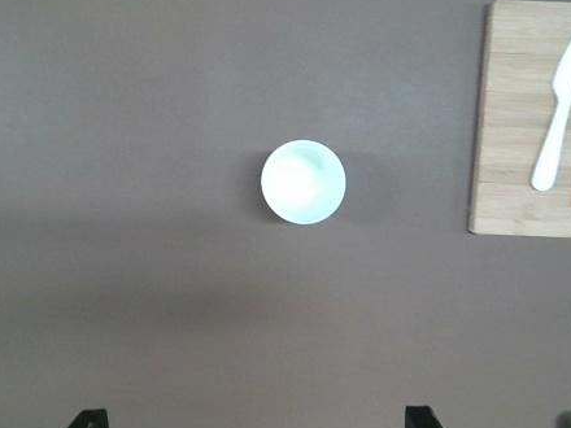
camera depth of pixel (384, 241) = 54.5 centimetres.
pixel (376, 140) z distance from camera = 53.3 centimetres.
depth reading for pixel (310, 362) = 56.0 centimetres.
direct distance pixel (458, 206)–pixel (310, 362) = 23.7 centimetres.
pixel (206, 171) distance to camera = 53.7 centimetres.
